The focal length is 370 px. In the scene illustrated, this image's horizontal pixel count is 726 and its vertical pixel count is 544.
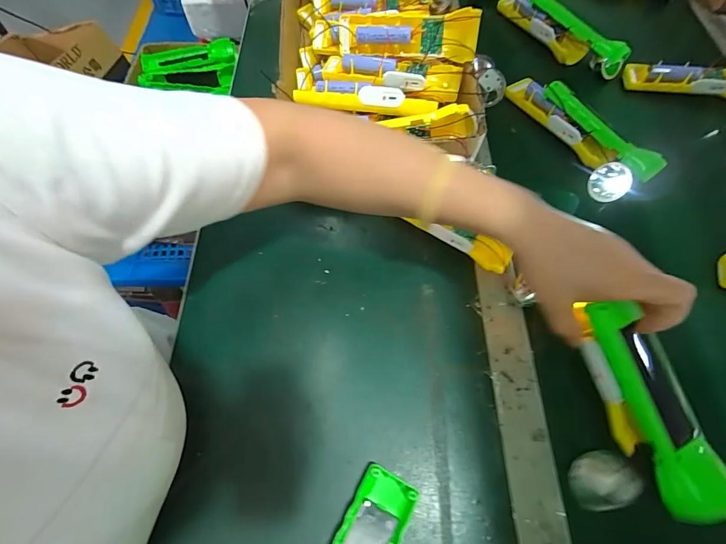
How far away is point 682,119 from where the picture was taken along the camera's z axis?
1.796ft

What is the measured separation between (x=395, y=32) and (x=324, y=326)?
34.6 centimetres

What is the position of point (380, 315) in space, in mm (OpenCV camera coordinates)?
(17, 43, 364)

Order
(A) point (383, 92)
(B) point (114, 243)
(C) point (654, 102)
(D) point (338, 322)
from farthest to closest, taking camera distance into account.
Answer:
(C) point (654, 102)
(A) point (383, 92)
(D) point (338, 322)
(B) point (114, 243)

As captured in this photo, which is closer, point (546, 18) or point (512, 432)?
point (512, 432)

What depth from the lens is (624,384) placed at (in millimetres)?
277

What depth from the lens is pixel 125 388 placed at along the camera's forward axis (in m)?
0.222

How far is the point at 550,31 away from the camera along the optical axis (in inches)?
21.03

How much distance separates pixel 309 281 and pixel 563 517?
0.298 m

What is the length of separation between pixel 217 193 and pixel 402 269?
8.03 inches

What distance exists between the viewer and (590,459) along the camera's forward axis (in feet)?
0.996

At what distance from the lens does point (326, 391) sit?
1.078 ft

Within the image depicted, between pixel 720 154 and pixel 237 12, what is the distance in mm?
1036

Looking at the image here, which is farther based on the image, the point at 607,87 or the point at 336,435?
the point at 607,87

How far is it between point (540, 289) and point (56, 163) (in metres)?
0.305

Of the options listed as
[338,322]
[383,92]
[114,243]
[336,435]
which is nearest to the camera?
[114,243]

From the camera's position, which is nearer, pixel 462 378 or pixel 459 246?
pixel 462 378

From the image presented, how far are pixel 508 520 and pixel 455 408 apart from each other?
90mm

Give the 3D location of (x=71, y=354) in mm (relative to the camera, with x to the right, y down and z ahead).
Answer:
(-152, 43, 191)

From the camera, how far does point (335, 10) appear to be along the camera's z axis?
0.510 m

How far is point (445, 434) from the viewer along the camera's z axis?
315 millimetres

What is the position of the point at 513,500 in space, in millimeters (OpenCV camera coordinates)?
(122, 185, 297)

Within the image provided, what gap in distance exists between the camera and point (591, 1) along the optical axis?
644mm
